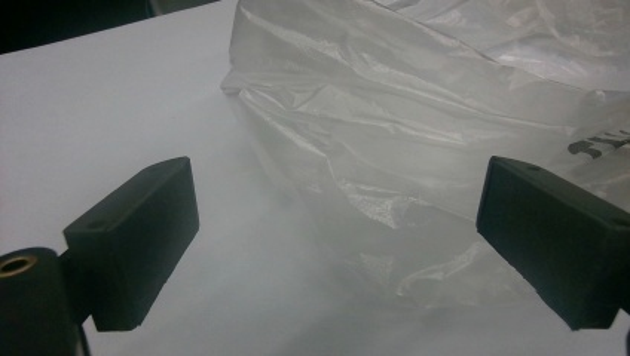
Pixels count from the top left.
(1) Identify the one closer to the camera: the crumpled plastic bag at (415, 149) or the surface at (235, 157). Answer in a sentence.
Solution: In this photo, of the crumpled plastic bag at (415, 149) and the surface at (235, 157), the one closer to the camera is the crumpled plastic bag at (415, 149).
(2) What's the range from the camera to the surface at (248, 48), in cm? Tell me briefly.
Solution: The surface at (248, 48) sits 16 centimeters from the camera.
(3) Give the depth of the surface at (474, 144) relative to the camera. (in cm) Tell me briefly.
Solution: The surface at (474, 144) sits 13 centimeters from the camera.
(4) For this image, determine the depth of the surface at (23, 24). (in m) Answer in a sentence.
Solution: Looking through the camera, the surface at (23, 24) is about 1.30 meters away.
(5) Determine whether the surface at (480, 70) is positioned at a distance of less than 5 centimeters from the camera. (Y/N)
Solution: N
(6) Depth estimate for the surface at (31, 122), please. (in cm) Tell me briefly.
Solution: The surface at (31, 122) is at a depth of 24 centimeters.
